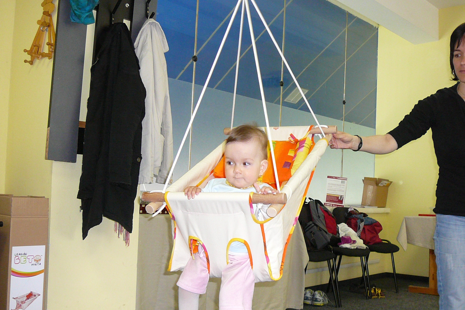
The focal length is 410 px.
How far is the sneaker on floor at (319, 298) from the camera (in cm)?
370.9
